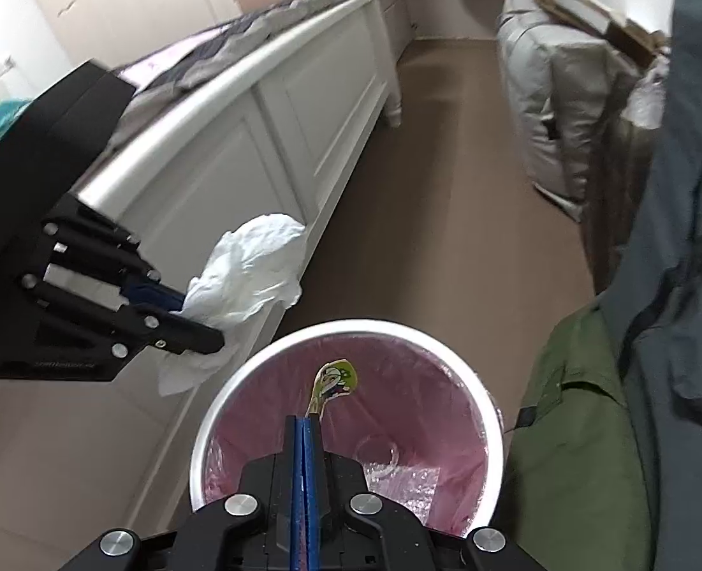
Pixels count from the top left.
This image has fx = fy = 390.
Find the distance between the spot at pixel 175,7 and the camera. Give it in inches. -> I'd estimate 59.7 in.
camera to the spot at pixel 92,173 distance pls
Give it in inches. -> Its depth is about 11.5 in.
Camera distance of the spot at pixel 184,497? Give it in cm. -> 39.6 cm from the camera.
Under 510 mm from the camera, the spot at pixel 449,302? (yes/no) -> No
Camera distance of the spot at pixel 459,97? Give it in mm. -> Roughly 1307 mm.
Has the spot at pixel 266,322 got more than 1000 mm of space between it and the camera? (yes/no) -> No
